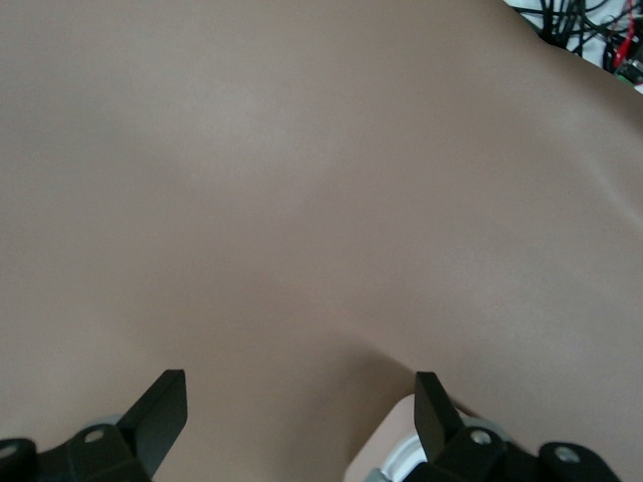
<question>Range to the box near 397,447? (Unit: centimeters)</question>
<answer>Roughly 39.7 cm</answer>
<question>Range to the spot at 135,164? (Unit: centimeters)</question>
<answer>Roughly 53.2 cm</answer>
<question>Range to the spot at 454,158? (Unit: centimeters)</question>
<answer>Roughly 51.2 cm</answer>
<question>Range to the spot at 191,443? (Unit: centimeters)</question>
<answer>Roughly 56.0 cm</answer>
<question>Range to the spot at 38,194? (Unit: centimeters)</question>
<answer>Roughly 54.2 cm</answer>
<question>Range to the spot at 388,158? (Unit: centimeters)</question>
<answer>Roughly 51.6 cm</answer>
<question>What depth would a depth sensor at the camera report for the spot at 443,138? (Unit: centimeters)</question>
<answer>Roughly 51.1 cm</answer>
